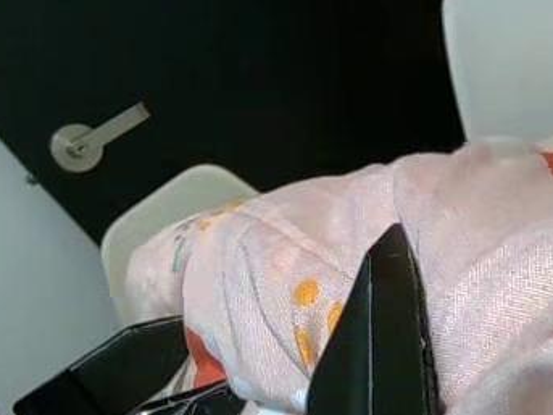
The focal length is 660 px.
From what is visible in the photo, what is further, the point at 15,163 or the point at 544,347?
the point at 15,163

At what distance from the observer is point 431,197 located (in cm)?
11.3

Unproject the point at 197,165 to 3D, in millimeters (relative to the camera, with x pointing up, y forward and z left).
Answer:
(65, 1015, 117)

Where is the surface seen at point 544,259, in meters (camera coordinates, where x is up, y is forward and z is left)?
(-0.006, 0.071, -0.030)

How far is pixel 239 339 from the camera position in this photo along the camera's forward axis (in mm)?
131

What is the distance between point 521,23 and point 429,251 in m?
0.887

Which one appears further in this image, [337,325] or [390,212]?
[390,212]

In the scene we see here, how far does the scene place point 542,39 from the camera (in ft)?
2.820

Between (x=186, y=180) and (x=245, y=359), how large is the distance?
0.834 metres

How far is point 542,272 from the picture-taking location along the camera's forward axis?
0.070m

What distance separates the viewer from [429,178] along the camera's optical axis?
0.121 meters

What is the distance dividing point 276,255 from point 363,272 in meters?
0.043

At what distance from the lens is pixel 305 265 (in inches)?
5.00

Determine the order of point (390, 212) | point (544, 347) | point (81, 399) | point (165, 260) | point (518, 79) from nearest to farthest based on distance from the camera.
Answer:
point (544, 347) → point (390, 212) → point (165, 260) → point (81, 399) → point (518, 79)

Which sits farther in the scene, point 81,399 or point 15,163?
point 15,163

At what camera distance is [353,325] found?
8.3 cm

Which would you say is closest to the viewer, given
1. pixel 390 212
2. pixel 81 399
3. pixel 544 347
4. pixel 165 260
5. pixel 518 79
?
pixel 544 347

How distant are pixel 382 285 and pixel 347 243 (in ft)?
0.123

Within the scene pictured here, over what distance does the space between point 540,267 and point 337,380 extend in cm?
2.6

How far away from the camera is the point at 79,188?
38.39 inches

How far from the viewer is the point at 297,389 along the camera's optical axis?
118mm

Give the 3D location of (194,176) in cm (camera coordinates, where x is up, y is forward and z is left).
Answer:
(4.5, 95.4, 11.4)

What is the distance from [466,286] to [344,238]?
0.162 ft
